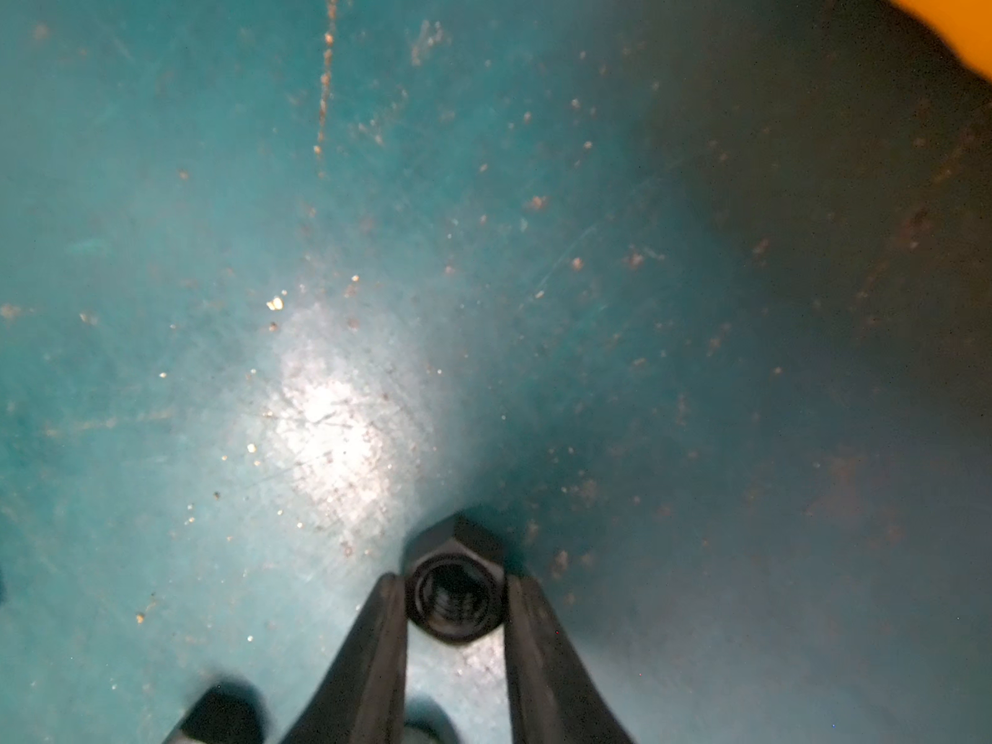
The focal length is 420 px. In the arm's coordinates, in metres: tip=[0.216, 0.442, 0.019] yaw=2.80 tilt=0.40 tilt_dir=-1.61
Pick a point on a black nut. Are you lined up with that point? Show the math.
Black nut: pixel (453, 607)
Spot straight below the gripper: (447, 602)
Gap right in the image ≈ 0.002 m
Gap up in the image ≈ 0.003 m
Image right, in the arm's axes = (cos(yaw), sin(yaw)) = (cos(2.80), sin(2.80)) = (-0.942, 0.335)
Image up, in the arm's axes = (-sin(yaw), cos(yaw)) = (-0.335, -0.942)
Move = gap right × image right + gap up × image up = 0.002 × (-0.942, 0.335) + 0.003 × (-0.335, -0.942) = (-0.003, -0.002) m
Goal = tip + move = (0.216, 0.442) + (-0.003, -0.002) = (0.213, 0.440) m
Length of the move = √((-0.003)² + (-0.002)²) = 0.004 m
Lined up (within 0.02 m)? 0.004 < 0.02, so yes
